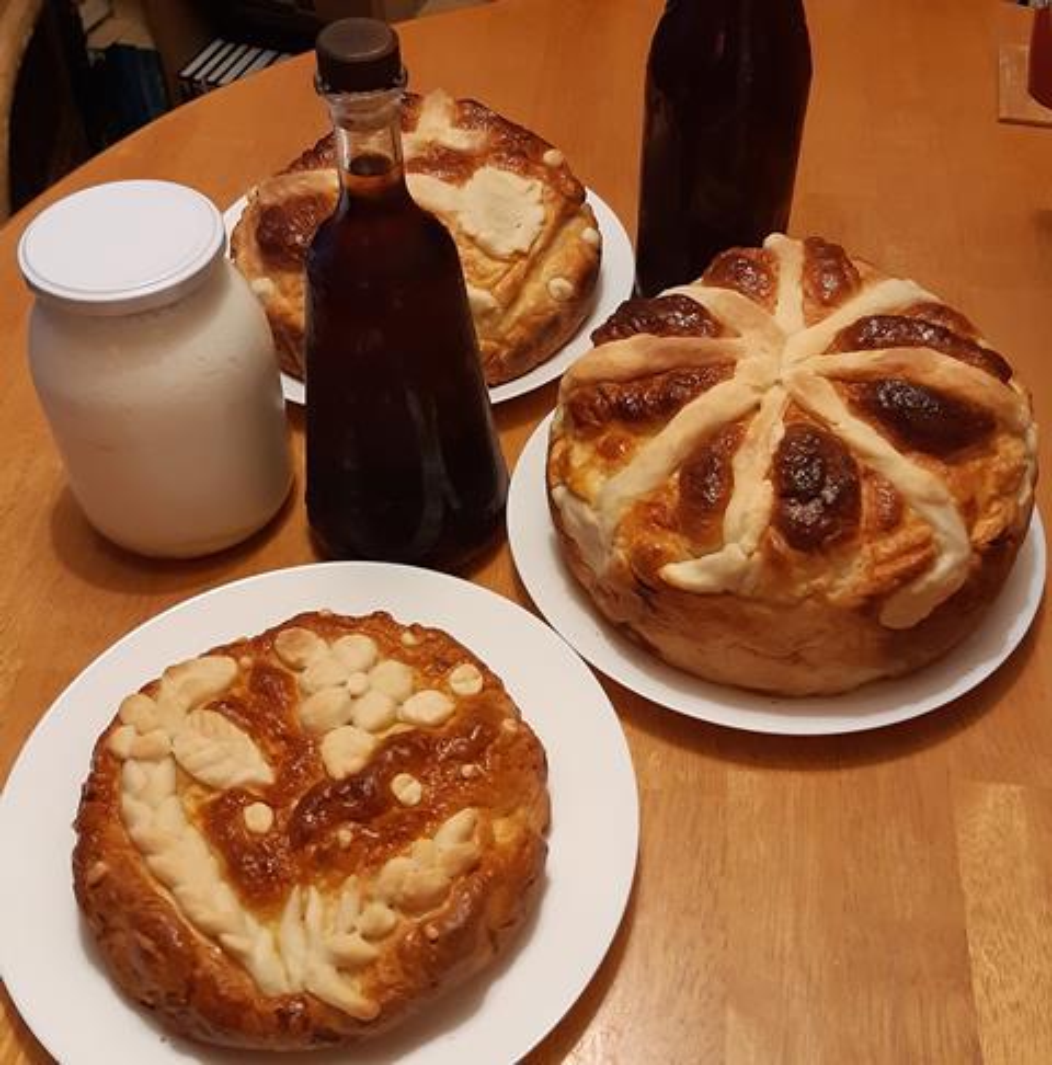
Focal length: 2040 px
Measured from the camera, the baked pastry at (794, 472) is 90.3cm away.
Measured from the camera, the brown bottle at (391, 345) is 92.9cm away.
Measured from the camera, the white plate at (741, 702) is 93.1cm away.
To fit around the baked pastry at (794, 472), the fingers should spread 21.9cm.
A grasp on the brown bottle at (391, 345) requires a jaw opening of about 7.7cm.
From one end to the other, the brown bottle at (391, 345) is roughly 25.0cm.
